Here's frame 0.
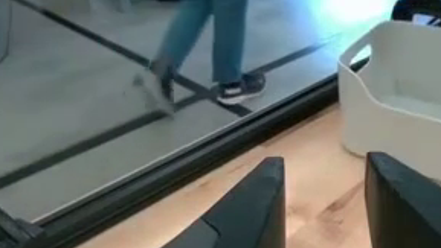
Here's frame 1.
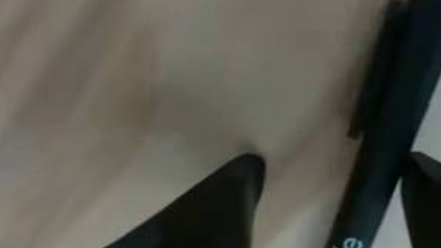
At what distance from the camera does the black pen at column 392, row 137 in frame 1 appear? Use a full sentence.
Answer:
The photo places the black pen at column 392, row 137 in frame 1 at a depth of 0.3 ft.
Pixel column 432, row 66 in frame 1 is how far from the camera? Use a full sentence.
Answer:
The photo places pixel column 432, row 66 in frame 1 at a depth of 0.3 ft.
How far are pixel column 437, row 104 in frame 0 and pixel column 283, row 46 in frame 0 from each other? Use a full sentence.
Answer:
The distance of pixel column 437, row 104 in frame 0 from pixel column 283, row 46 in frame 0 is about 8.5 ft.
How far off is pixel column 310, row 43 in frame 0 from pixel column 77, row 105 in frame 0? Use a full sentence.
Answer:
The segment joining pixel column 77, row 105 in frame 0 and pixel column 310, row 43 in frame 0 has a length of 4.7 ft.
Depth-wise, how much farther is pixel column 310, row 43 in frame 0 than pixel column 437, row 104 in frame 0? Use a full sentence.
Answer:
The depth of pixel column 310, row 43 in frame 0 minus the depth of pixel column 437, row 104 in frame 0 comes out to 8.4 ft.
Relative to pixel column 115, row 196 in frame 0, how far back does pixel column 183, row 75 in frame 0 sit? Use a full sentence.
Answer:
Compared with pixel column 115, row 196 in frame 0, pixel column 183, row 75 in frame 0 is farther from the lens by 7.7 ft.
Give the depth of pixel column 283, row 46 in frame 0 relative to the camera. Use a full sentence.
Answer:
The camera is separated from pixel column 283, row 46 in frame 0 by 10.0 ft.
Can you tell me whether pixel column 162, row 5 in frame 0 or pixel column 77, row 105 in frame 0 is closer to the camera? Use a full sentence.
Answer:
Comparing pixel column 162, row 5 in frame 0 with pixel column 77, row 105 in frame 0, the nearer to the camera is pixel column 77, row 105 in frame 0.
